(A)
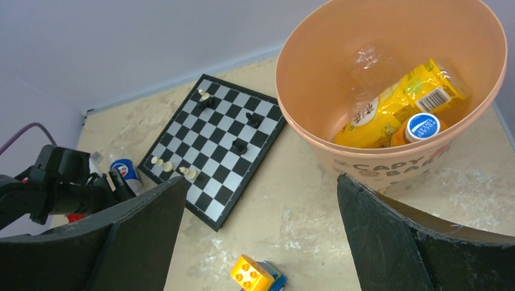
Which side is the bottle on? right
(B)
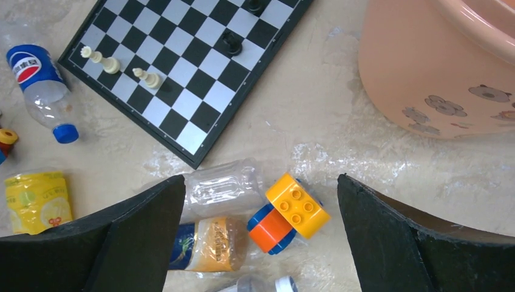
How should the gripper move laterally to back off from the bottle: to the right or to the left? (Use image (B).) right
